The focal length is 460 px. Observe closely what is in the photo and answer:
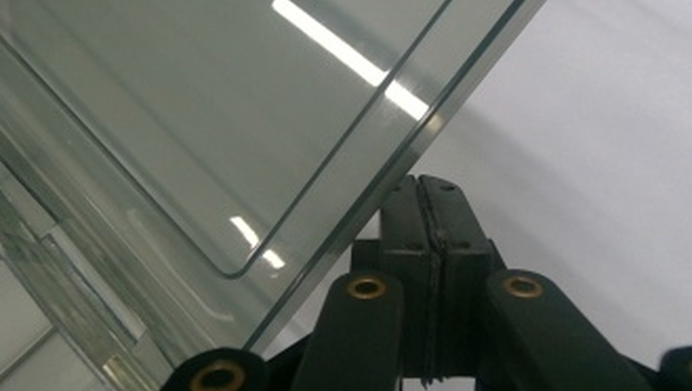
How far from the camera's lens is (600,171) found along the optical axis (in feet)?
0.422

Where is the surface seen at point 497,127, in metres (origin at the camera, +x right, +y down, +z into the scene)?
(0.046, -0.021, 0.136)

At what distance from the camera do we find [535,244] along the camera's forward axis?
0.124 m

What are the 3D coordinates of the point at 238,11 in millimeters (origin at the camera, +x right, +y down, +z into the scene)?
(-33, -57, 141)

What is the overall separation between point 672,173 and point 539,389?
0.354 feet

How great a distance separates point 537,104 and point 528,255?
0.157 feet

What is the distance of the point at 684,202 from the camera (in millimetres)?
123

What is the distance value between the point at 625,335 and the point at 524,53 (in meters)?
0.088

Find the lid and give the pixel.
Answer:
(249, 80)

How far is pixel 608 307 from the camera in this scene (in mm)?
117

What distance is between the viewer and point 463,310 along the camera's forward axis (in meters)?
0.076

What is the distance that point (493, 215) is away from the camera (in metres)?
0.128

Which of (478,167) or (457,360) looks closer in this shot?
(457,360)

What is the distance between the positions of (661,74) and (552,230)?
0.064m

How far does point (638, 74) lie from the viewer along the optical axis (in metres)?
0.137

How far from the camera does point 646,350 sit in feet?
0.370

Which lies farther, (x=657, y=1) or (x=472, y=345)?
(x=657, y=1)

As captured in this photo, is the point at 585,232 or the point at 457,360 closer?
the point at 457,360
